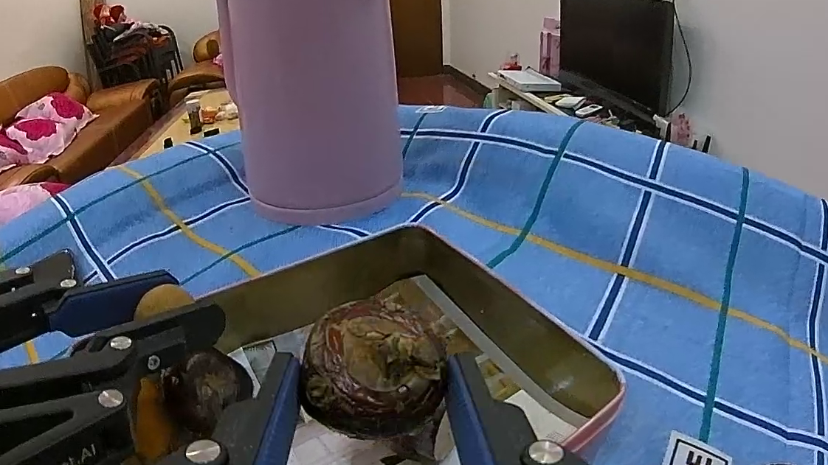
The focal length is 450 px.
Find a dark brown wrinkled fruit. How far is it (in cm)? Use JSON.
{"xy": [374, 381], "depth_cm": 10.8}
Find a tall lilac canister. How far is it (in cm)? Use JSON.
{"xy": [305, 22], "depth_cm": 27.7}
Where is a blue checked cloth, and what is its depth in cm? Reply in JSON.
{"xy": [686, 248], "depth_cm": 25.6}
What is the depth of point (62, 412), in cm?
8.8
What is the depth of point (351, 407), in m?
0.107
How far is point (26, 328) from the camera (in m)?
0.132
